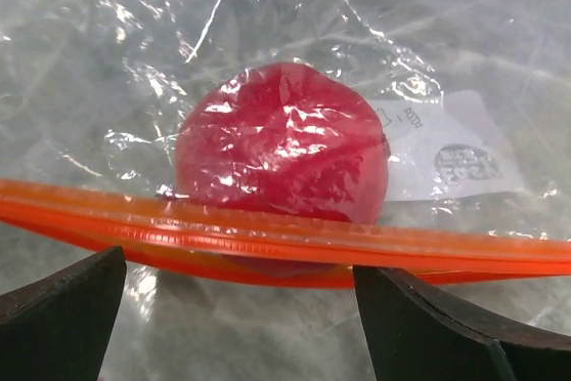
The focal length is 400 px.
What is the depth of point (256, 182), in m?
0.128
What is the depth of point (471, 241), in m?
0.141
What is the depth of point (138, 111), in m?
0.197
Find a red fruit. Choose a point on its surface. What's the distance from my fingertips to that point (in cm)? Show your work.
Where the fingertips would meet: pixel (237, 259), depth ≈ 14.9 cm
Red fruit: pixel (282, 139), depth ≈ 13.1 cm
Ahead = object depth - fingertip depth = 13.1 - 14.9 = -1.8 cm
Right of the fingertips ≈ 1.6 cm
Down from the fingertips ≈ -4.1 cm
Distance = √(ahead² + right² + down²) = √((-1.8)² + 1.6² + (-4.1)²) = 4.8 cm
